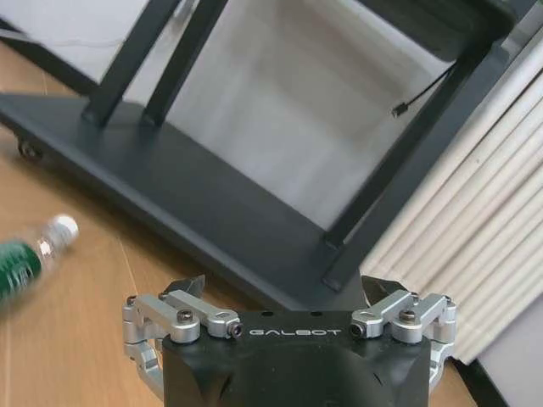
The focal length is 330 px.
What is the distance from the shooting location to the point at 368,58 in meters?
0.795

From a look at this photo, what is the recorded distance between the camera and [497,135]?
67.1cm

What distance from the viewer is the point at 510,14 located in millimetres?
474

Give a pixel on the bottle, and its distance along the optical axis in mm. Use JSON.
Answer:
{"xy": [26, 259], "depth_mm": 324}

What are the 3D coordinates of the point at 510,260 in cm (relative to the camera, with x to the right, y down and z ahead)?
(53.9, 11.9, 73.0)

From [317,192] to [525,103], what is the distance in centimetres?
48.0

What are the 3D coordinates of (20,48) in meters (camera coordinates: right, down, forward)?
(-0.671, -0.433, 0.897)

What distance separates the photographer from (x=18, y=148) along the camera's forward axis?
21.99 inches

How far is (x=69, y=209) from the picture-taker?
50.8 centimetres

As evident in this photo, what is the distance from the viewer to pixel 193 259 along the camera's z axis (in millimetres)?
582

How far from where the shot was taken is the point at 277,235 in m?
0.659

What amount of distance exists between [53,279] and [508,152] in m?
0.823

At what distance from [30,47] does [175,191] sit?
0.715 metres

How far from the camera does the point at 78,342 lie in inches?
13.59

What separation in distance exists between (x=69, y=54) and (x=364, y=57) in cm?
77.8

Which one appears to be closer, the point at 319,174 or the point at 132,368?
the point at 132,368

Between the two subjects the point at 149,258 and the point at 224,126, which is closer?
the point at 149,258

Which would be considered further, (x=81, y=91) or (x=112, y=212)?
(x=81, y=91)
